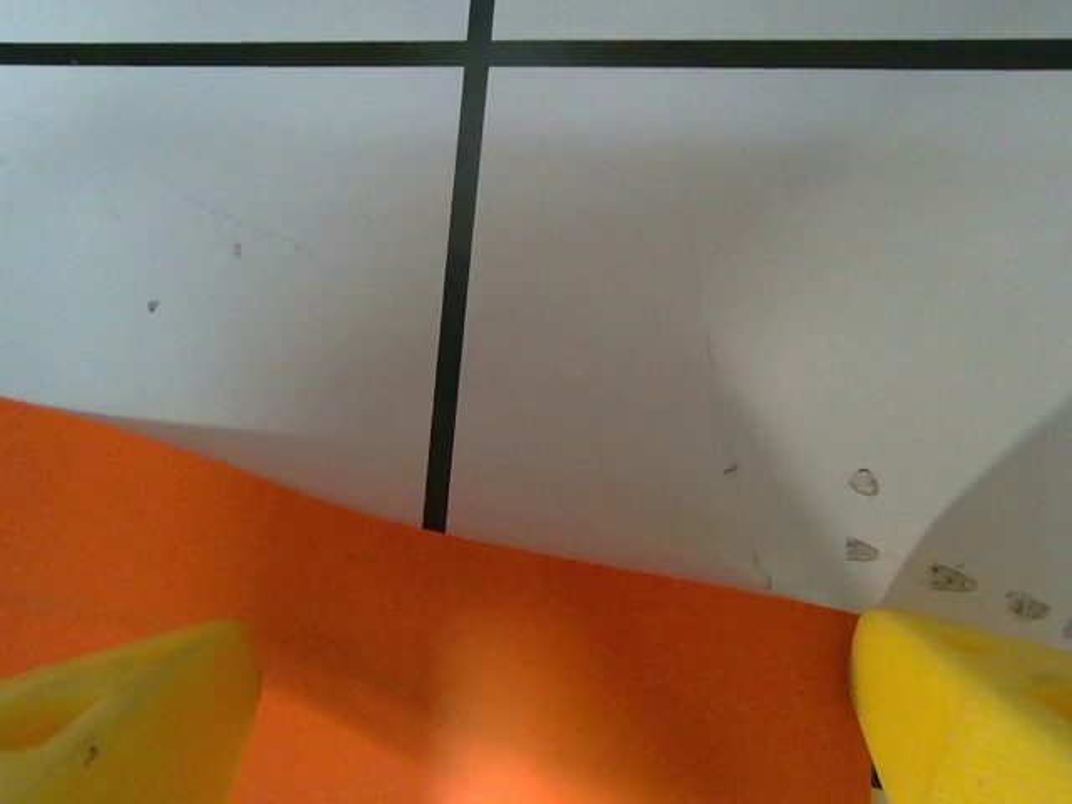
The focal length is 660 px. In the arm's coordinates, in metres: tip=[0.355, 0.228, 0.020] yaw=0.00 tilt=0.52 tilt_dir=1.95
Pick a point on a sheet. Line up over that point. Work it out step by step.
Sheet: at (335, 570)
Where the gripper would land: (562, 632)
Error right in the image ≈ -0.038 m
Error up in the image ≈ 0.009 m
Image right, in the arm's axes = (cos(yaw), sin(yaw)) = (cos(0.00), sin(0.00)) = (1.000, 0.000)
Image up, in the arm's axes = (-sin(yaw), cos(yaw)) = (0.000, 1.000)
Move = error right × image right + error up × image up = -0.038 × (1.000, 0.000) + 0.009 × (0.000, 1.000) = (-0.038, 0.009) m
Goal = tip + move = (0.355, 0.228) + (-0.038, 0.009) = (0.317, 0.237) m
Length of the move = √((-0.038)² + 0.009²) = 0.039 m
Lined up already (within 0.02 m)? 0.039 ≥ 0.02, so no
